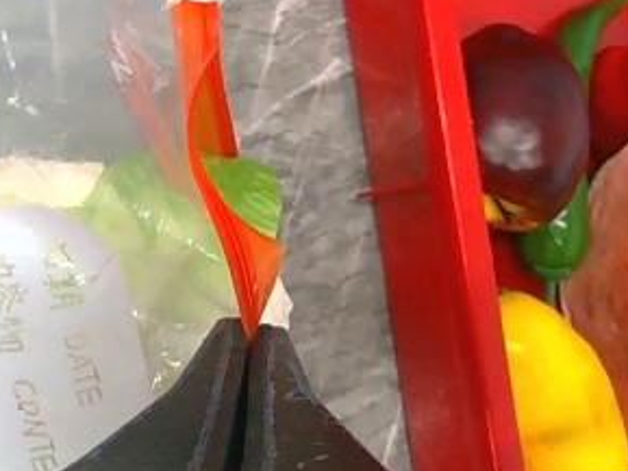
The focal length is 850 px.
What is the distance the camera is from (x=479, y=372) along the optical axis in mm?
291

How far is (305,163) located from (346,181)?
21mm

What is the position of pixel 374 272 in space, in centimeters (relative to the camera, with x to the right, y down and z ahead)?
(2.6, 1.6, 36.4)

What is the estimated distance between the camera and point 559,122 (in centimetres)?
31.7

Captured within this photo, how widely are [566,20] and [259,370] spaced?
1.132 feet

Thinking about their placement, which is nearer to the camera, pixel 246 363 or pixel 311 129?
pixel 246 363

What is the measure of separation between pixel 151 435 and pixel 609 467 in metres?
0.29

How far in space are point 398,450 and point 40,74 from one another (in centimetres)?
21.0

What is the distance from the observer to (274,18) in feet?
1.14

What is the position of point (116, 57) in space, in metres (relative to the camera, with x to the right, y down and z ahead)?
(-0.073, -0.066, 0.313)

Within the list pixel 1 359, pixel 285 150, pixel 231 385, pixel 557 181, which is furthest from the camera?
pixel 285 150

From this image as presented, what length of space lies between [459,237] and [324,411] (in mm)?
195

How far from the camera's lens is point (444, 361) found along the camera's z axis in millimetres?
323

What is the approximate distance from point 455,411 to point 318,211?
0.10m

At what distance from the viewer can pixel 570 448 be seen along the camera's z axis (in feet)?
1.08

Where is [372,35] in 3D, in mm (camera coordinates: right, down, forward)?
(23, -80, 343)

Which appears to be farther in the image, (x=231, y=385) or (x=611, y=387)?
(x=611, y=387)

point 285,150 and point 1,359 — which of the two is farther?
point 285,150

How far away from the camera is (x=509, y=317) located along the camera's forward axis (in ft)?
1.09

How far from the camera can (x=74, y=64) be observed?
12.04 inches

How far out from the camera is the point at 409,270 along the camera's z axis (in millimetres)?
340

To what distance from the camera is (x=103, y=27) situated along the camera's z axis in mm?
312

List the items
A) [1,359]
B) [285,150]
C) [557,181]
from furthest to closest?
1. [285,150]
2. [557,181]
3. [1,359]
